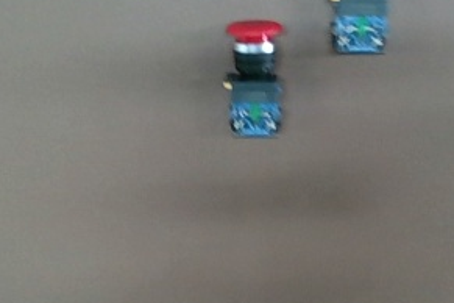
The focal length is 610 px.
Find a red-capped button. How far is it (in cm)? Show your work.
Location: (247, 32)
Endpoints: (227, 32), (283, 32)
Span in the image = 283 − 227 = 56 px
Physical span ≈ 3.8 cm
Distance = focal length × physical span / span in the image = 610 × 3.8 / 56 = 41.4 cm
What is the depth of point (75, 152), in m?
0.47
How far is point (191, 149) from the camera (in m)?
0.46
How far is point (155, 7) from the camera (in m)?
0.43
